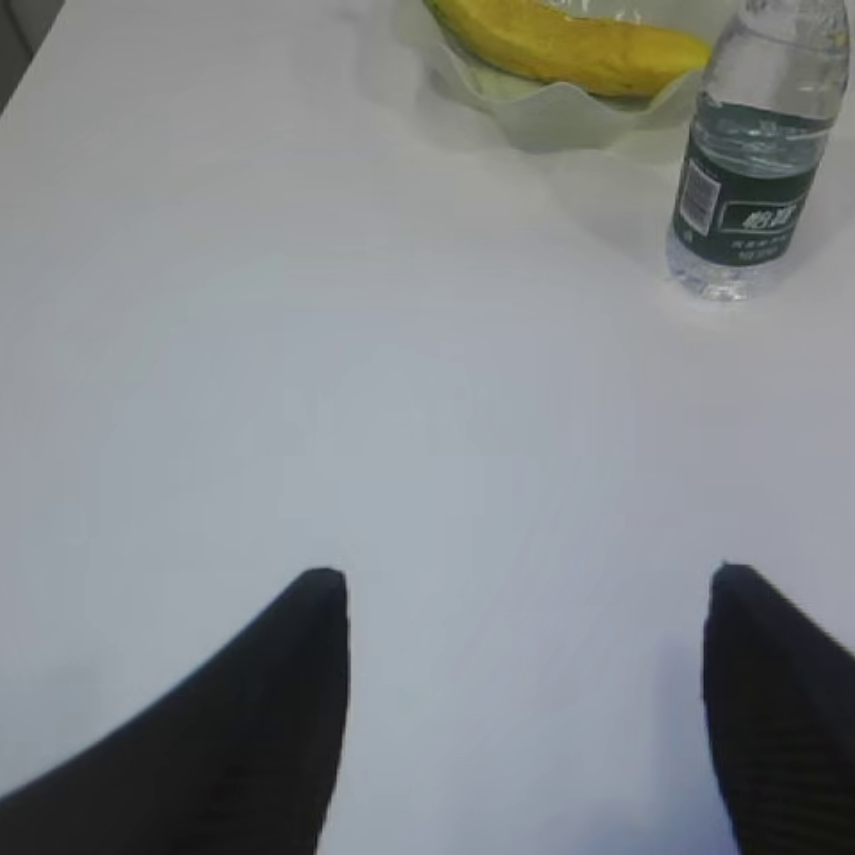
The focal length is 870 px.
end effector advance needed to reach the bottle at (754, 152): 28.6 centimetres
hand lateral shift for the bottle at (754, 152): 9.9 centimetres to the right
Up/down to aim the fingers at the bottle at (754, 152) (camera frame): up
